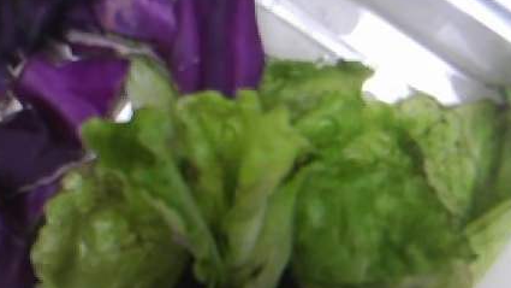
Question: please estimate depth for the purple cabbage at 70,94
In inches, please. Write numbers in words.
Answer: Five inches

